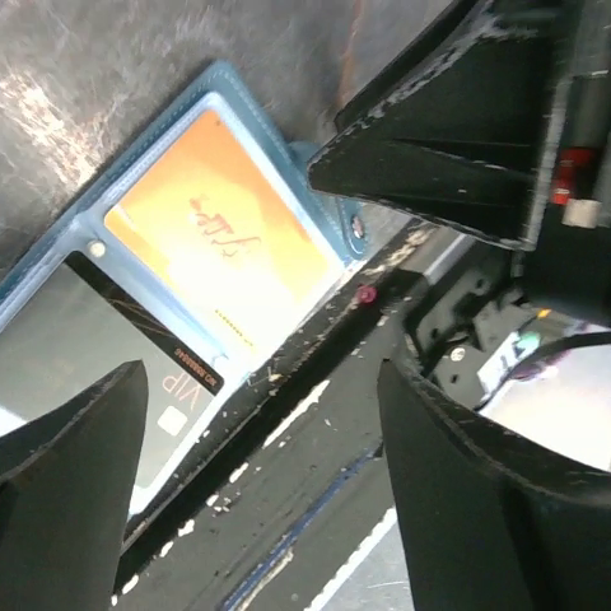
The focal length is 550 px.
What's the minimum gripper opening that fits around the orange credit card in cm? about 5.5 cm
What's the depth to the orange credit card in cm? about 19.8 cm
